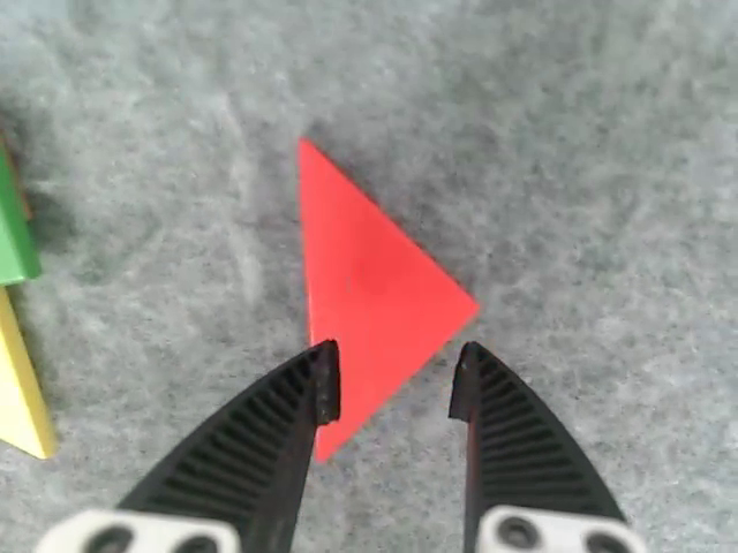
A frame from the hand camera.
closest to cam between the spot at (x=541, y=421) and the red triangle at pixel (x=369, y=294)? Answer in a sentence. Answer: Between the spot at (x=541, y=421) and the red triangle at pixel (x=369, y=294), the one closer to the camera is the spot at (x=541, y=421).
